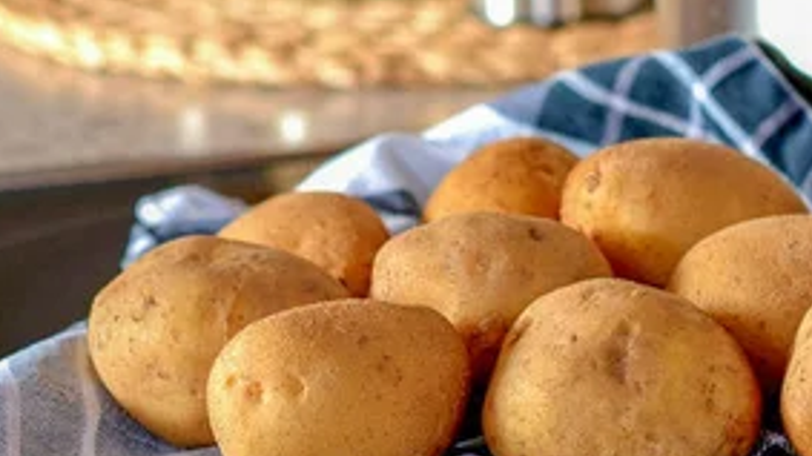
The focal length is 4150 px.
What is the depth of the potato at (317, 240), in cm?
111.9
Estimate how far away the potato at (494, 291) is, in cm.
106.4
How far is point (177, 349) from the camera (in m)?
1.062
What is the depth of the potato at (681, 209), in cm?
111.0
